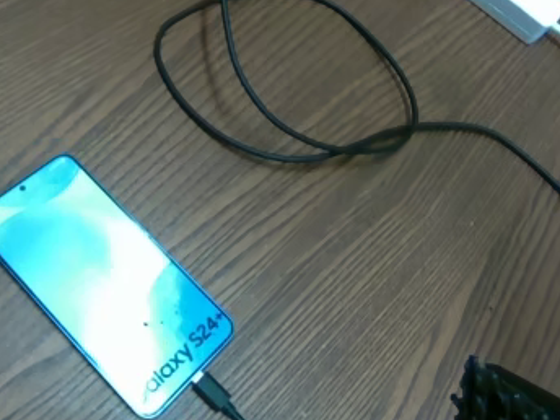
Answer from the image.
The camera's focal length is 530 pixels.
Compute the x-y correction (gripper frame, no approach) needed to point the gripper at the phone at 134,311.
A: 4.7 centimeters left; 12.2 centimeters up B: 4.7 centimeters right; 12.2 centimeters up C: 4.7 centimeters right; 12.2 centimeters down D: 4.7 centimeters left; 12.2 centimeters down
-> D
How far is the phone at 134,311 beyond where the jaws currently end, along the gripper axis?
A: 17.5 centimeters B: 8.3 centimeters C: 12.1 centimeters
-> A
